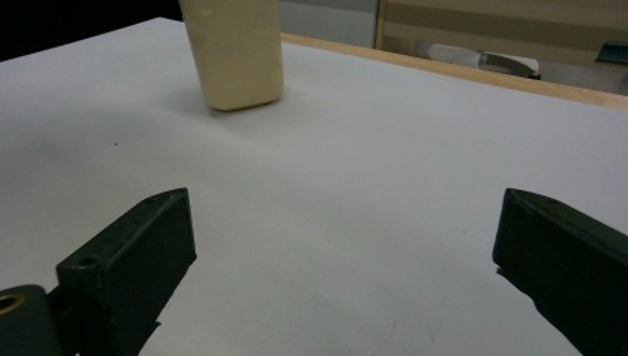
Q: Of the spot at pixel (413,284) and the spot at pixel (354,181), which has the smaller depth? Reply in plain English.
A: The spot at pixel (413,284) is the nearer one.
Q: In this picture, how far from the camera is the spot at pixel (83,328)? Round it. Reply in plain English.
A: About 6 centimeters from the camera.
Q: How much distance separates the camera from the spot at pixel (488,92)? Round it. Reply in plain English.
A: Roughly 34 centimeters from the viewpoint.
